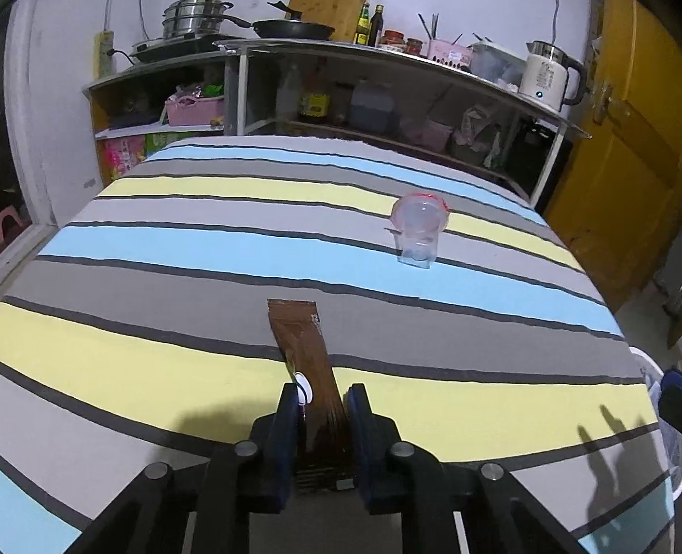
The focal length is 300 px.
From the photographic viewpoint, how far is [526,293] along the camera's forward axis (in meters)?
0.217

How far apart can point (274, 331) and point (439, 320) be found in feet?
0.326

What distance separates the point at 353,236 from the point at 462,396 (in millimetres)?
140

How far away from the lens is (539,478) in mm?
100

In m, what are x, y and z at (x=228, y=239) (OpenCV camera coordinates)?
(-0.079, -0.028, 0.201)

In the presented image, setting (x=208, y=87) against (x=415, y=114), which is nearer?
(x=208, y=87)

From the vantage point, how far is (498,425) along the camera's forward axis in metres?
0.124

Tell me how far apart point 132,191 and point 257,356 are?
248 mm

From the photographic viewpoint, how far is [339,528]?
3.15 inches

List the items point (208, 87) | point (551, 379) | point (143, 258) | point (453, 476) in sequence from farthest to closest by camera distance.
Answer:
1. point (208, 87)
2. point (143, 258)
3. point (551, 379)
4. point (453, 476)

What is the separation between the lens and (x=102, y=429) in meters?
0.086

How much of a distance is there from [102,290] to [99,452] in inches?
4.23

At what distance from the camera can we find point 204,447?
0.095 metres

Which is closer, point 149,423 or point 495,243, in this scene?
point 149,423

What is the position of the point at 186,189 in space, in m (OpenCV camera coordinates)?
(-0.149, -0.091, 0.255)

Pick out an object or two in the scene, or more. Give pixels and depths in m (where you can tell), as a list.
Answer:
- striped tablecloth (185, 267): 0.173 m
- long brown wrapper (303, 344): 0.130 m
- clear plastic cup (419, 231)

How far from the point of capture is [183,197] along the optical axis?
24.2cm

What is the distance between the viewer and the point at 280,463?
0.068 metres
